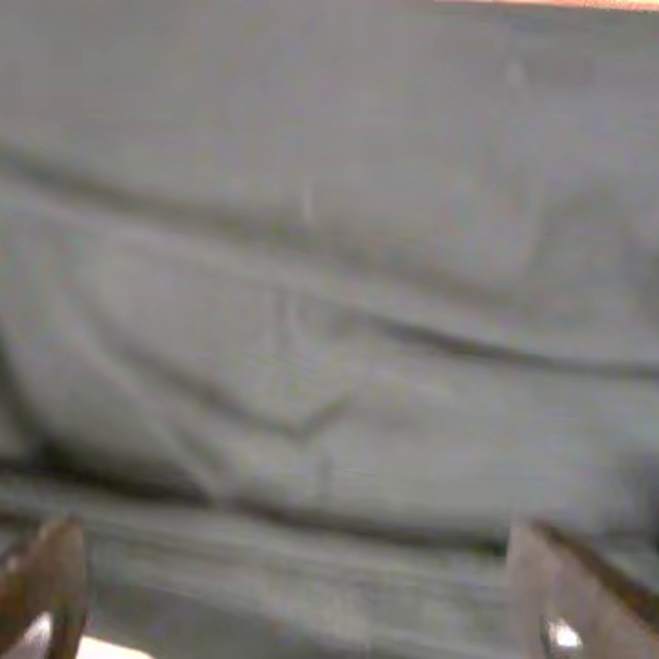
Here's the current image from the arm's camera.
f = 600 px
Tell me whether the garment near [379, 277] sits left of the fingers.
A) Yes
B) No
B) No
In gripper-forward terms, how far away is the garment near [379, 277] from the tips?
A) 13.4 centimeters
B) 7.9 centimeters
A) 13.4 centimeters
